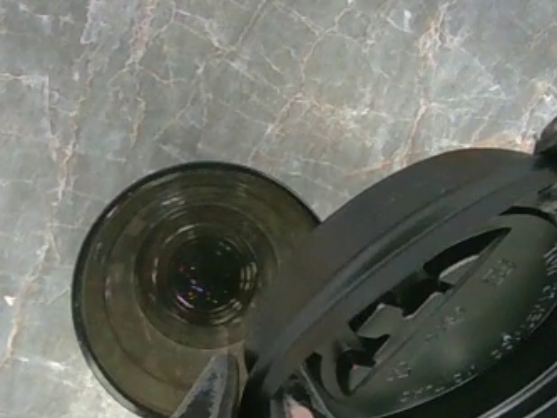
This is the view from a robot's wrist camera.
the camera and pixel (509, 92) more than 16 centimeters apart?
yes
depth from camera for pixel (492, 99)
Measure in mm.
341 millimeters
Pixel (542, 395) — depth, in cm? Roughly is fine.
16 centimeters
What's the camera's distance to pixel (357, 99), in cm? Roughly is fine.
33 centimeters
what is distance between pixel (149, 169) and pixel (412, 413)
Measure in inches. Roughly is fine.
8 inches
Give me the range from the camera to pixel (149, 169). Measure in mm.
323 millimeters
